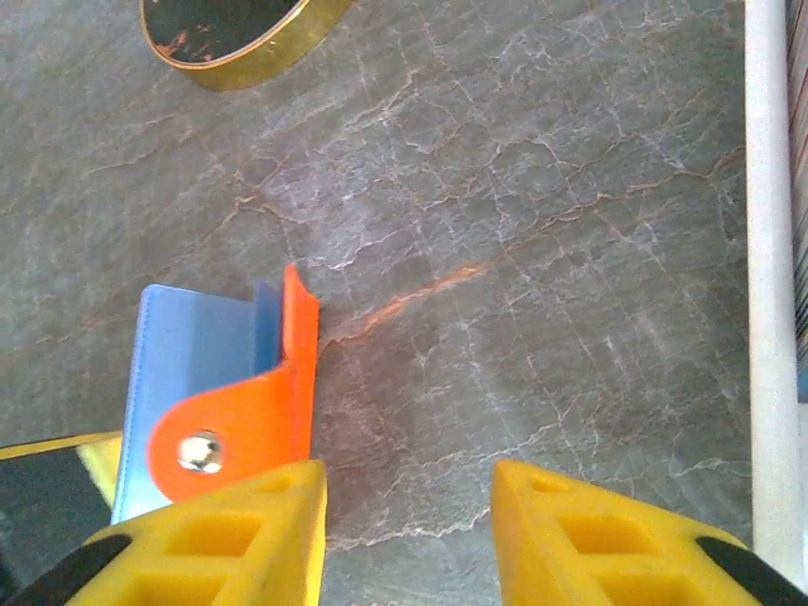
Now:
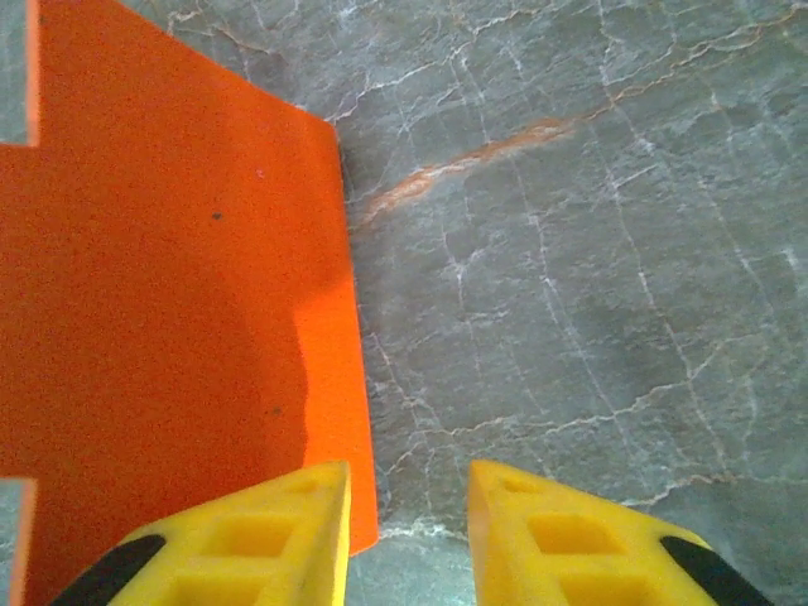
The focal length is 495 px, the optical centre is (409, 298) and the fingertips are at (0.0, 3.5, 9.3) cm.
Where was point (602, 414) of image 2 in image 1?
[512, 447]
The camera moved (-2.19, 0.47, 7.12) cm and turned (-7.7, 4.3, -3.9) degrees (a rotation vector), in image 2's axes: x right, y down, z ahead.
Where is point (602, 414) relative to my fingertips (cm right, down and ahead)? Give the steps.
In image 1: (512, 447)
Lens distortion: small
Without the rotation = (512, 447) rotated by (7.7, -4.3, 3.9) degrees = (464, 381)
Shift in x = 464 - 602 = -138 px
Pixels from centre = 464 - 409 = 55 px
Depth = (focal length * move right - pixels from centre * move ahead) / shift = (495 * (-2.19) - 55 * 7.12) / (-138) = (-1084.05 - 391.6) / (-138) = -1475.65 / (-138) = 10.7 cm
Right of the camera = (x - centre x) * depth / focal length = (602 - 409) * 10.7 / 495 = 4.2 cm
Down from the camera = (y - centre y) * depth / focal length = (414 - 298) * 10.7 / 495 = 2.5 cm
From the fingertips = (right, down, depth) - fingertips = (4.2, 2.5, 10.7) - (0.0, 3.5, 9.3) = (4.2, -1.0, 1.4) cm
Would closing now pinch that exact spot? no
